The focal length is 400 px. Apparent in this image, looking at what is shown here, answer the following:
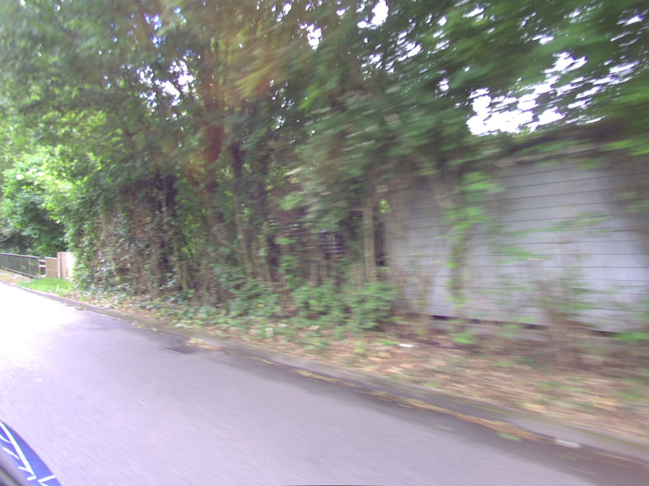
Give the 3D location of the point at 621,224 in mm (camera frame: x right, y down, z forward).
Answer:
(2898, -179, 3871)

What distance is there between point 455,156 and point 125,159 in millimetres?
7352

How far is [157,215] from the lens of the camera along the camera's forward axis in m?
9.55

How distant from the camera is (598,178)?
3750 mm

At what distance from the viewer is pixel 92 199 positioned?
11.3 metres

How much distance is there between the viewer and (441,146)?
4499 millimetres

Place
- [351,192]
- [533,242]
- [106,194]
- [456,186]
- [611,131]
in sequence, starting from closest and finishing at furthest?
1. [611,131]
2. [456,186]
3. [533,242]
4. [351,192]
5. [106,194]

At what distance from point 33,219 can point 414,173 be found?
17.5 m

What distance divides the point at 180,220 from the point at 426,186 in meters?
5.51

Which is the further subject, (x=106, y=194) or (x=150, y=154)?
(x=106, y=194)

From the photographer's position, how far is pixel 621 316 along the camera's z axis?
396 centimetres

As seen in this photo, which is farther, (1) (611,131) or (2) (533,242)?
(2) (533,242)

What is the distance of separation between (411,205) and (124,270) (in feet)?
27.4

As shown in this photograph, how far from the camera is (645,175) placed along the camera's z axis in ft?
10.8

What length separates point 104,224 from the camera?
12716mm

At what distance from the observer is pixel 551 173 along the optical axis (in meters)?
4.48

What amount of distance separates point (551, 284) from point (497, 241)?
616 millimetres

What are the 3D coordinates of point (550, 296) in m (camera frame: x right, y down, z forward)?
(2.24, 0.52, 3.95)

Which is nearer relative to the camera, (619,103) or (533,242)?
(619,103)

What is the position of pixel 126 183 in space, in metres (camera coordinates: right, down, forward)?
(-4.65, -1.36, 9.64)

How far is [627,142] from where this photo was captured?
2903mm

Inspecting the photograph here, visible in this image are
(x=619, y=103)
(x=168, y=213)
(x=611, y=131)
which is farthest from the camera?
(x=168, y=213)

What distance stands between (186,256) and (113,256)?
1901mm
